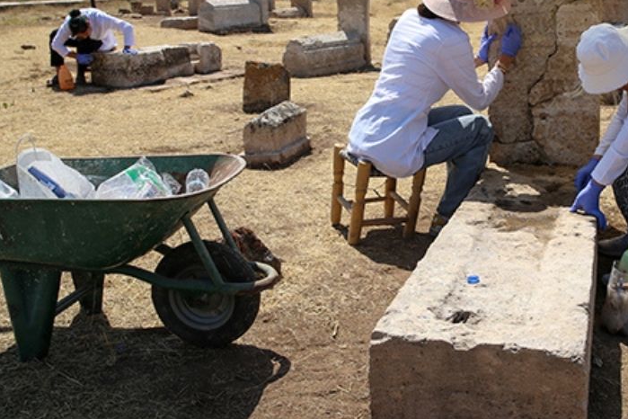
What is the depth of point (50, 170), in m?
3.357
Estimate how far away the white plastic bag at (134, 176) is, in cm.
340.4
